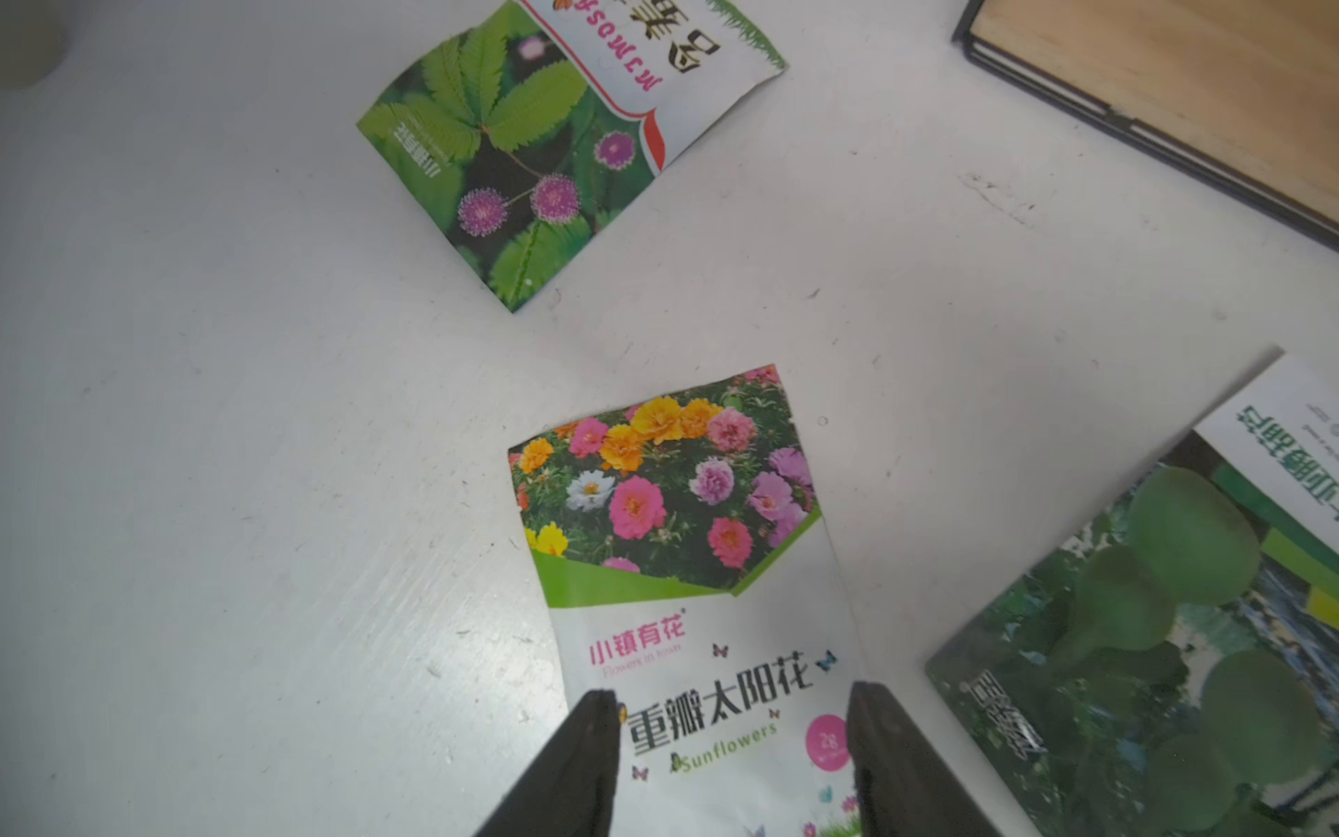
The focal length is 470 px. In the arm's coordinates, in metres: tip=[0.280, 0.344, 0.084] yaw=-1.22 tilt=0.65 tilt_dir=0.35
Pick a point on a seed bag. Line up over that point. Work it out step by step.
Seed bag: pixel (537, 120)
Spot straight below the gripper: (703, 629)
Offset right in the image ≈ -0.068 m
Offset up in the image ≈ 0.186 m
Image right, in the arm's axes = (cos(yaw), sin(yaw)) = (cos(-1.22), sin(-1.22)) = (0.344, -0.939)
Image up, in the arm's axes = (-sin(yaw), cos(yaw)) = (0.939, 0.344)
Move = offset right × image right + offset up × image up = -0.068 × (0.344, -0.939) + 0.186 × (0.939, 0.344) = (0.151, 0.128) m
New position = tip + move = (0.280, 0.344) + (0.151, 0.128) = (0.431, 0.472) m
Length of the move = √(0.151² + 0.128²) = 0.198 m
Already lined up (within 0.02 m)? 0.198 ≥ 0.02, so no
